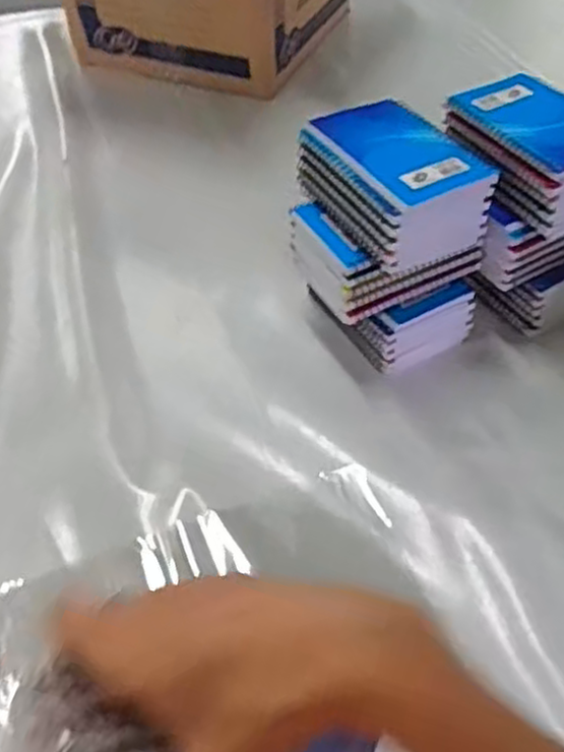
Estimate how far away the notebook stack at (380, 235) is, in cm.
61.6
